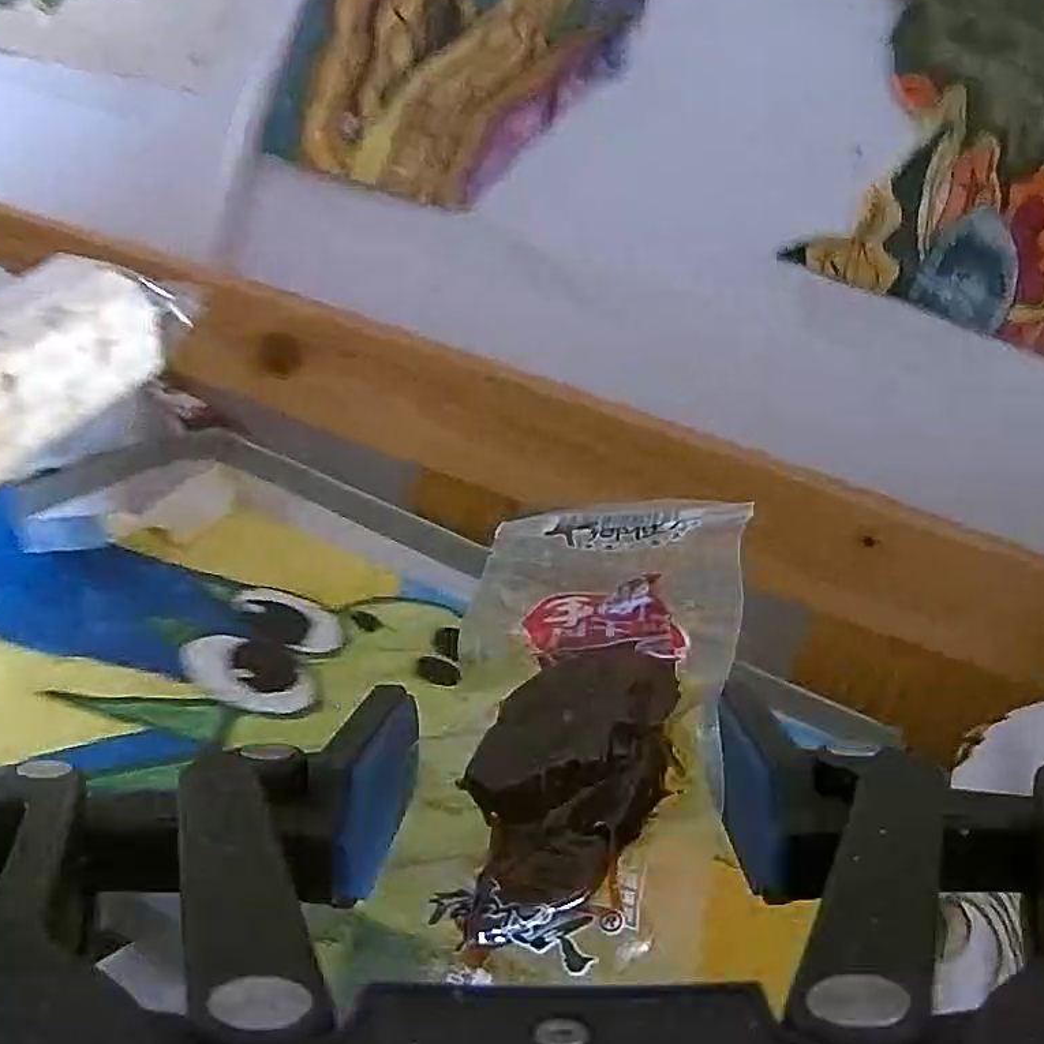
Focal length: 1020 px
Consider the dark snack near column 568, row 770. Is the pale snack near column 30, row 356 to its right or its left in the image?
left
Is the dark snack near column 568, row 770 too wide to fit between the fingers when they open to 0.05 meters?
no
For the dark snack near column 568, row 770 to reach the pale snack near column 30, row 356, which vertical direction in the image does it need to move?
up
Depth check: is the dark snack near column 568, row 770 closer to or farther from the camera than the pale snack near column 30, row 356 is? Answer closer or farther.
closer
